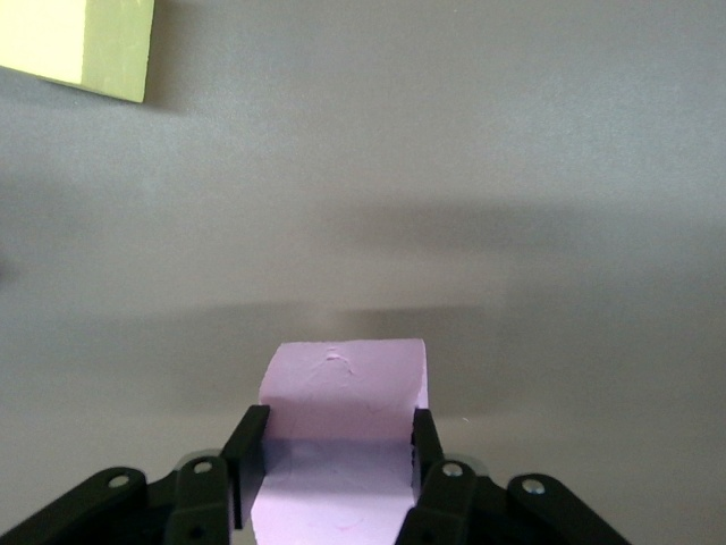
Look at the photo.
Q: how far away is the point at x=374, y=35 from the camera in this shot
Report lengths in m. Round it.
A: 0.25 m
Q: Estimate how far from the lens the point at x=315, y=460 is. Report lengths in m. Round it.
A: 0.14 m
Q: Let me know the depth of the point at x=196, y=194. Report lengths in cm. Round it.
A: 26 cm
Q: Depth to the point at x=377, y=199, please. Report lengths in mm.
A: 271 mm
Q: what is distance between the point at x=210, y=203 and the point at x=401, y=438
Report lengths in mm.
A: 189 mm
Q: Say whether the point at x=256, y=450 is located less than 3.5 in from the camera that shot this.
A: No
